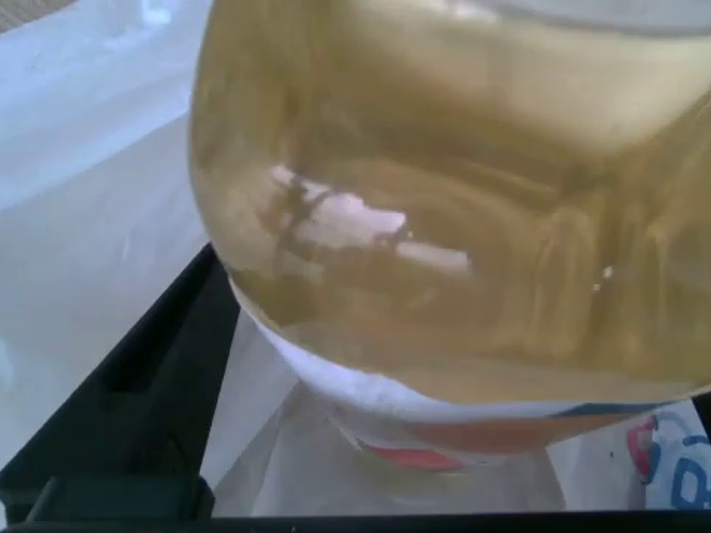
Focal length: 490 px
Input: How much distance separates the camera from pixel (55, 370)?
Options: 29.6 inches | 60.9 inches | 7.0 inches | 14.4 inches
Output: 7.0 inches
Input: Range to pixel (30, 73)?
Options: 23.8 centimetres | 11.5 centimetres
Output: 23.8 centimetres
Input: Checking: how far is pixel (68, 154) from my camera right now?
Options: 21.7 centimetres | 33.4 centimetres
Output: 21.7 centimetres
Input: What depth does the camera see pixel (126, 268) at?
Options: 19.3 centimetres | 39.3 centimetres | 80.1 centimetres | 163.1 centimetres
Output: 19.3 centimetres
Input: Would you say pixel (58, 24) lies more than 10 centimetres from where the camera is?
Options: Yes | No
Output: Yes
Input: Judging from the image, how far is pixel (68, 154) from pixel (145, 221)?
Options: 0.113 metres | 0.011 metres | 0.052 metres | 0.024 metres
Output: 0.052 metres
